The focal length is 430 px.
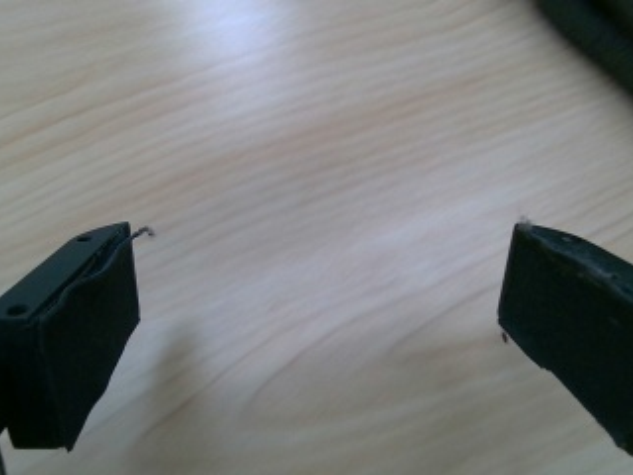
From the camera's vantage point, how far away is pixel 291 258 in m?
0.13

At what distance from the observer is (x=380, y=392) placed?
11.1 cm

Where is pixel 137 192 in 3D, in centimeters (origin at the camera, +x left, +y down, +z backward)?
(5.8, -1.4, -13.4)

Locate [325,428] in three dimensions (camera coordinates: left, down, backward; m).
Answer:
(-0.002, 0.047, -0.106)

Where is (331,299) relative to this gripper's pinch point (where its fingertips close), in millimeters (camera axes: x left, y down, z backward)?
(-5, 10, -8)

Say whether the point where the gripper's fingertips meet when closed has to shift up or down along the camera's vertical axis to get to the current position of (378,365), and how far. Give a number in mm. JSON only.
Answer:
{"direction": "down", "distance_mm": 26}

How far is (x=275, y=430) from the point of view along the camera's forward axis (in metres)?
0.10

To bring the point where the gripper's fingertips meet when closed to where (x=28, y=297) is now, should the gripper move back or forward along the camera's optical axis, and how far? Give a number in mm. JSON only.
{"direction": "back", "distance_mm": 53}

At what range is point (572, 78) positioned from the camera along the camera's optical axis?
0.17 meters

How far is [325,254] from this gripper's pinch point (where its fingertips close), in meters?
0.01

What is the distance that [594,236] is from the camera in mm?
138

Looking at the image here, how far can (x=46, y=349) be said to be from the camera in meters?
0.06

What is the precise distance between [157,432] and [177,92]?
0.12 metres

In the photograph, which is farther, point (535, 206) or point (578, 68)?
point (578, 68)

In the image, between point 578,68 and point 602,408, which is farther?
point 578,68

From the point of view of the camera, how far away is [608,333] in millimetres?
71

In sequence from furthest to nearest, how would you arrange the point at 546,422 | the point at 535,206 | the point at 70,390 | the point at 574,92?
the point at 574,92
the point at 535,206
the point at 546,422
the point at 70,390

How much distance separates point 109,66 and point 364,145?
10.5 cm

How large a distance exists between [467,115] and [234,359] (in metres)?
0.12

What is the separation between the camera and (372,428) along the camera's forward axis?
107 mm

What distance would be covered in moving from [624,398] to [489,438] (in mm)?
46

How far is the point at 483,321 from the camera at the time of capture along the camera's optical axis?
12.2 cm

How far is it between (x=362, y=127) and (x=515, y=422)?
0.329 ft

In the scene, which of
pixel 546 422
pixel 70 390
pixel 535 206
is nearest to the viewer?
pixel 70 390

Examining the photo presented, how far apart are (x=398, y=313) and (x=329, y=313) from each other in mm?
19

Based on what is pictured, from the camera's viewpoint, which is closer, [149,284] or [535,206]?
[149,284]

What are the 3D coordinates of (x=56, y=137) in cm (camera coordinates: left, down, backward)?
(9.2, -3.5, -14.3)
